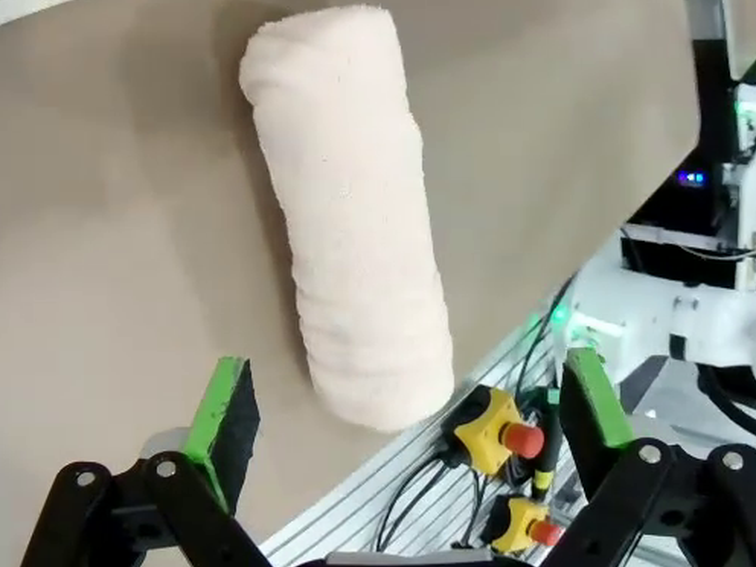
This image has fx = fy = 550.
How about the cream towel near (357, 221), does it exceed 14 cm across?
no

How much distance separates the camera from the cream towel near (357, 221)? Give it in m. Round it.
around 0.24 m

